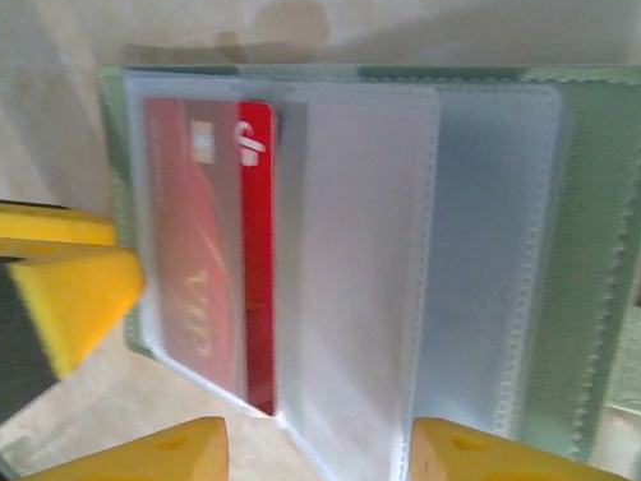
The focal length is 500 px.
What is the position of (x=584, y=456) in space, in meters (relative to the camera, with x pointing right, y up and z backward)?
(0.055, -0.045, -0.103)

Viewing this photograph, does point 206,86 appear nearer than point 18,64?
Yes

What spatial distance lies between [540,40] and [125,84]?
122mm

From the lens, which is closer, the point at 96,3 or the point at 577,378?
the point at 577,378

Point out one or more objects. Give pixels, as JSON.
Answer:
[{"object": "clear leaf", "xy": [355, 323]}]

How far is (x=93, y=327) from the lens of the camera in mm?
143

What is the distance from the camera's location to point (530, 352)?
0.334ft

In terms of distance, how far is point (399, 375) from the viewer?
10.3 cm

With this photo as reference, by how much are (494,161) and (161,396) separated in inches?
6.46

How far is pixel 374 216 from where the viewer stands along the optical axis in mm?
104

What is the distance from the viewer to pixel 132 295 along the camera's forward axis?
0.515 ft

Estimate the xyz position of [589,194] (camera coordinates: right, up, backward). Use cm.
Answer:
(4.8, 0.8, -8.9)

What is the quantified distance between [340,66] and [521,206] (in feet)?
0.179

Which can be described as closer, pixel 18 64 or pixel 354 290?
pixel 354 290

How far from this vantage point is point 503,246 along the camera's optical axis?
3.89 inches

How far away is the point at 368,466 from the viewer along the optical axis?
11.1 centimetres

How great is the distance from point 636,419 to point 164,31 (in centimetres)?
16.0

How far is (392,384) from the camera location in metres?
0.105
